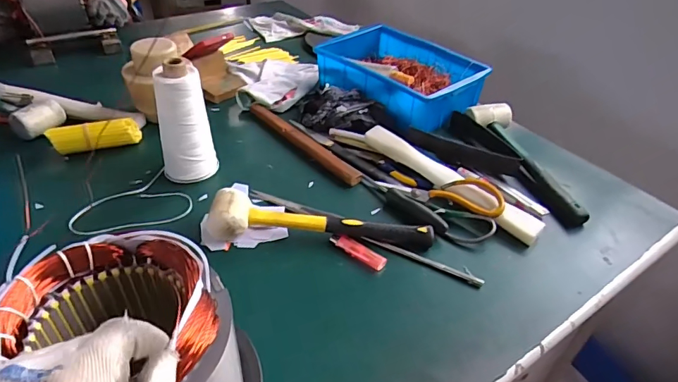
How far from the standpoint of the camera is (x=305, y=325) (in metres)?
0.52

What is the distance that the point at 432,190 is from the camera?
65.4 cm

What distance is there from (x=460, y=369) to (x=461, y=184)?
0.922 ft

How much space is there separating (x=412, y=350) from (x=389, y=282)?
88 mm

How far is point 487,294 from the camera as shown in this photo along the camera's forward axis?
1.782 ft

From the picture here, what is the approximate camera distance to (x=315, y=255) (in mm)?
578

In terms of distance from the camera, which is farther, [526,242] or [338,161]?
[338,161]

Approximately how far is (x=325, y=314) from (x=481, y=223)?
0.817 feet

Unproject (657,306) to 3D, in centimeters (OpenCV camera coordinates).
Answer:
(88.2, 32.1, 125.0)

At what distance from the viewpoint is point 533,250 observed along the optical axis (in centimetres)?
61.7

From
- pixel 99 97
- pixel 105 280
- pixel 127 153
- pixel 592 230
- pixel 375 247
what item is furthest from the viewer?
pixel 99 97

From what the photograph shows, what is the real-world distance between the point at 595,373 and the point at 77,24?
1604mm

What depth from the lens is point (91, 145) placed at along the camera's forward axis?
70.9 centimetres

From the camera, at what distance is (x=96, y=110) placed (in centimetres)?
80.5

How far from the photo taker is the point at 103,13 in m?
1.02

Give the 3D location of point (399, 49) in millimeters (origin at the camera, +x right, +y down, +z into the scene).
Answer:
(132, -310, 992)

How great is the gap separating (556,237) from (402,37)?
0.55 metres

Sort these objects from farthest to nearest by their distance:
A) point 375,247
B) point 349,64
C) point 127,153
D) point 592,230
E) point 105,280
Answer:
1. point 349,64
2. point 127,153
3. point 592,230
4. point 375,247
5. point 105,280

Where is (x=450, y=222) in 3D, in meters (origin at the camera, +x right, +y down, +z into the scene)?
(0.151, 0.043, 0.617)

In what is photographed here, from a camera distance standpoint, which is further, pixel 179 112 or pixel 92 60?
pixel 92 60

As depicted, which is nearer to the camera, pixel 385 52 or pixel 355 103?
pixel 355 103

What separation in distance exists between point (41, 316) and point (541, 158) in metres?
0.81

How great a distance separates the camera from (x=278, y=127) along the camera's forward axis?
792mm
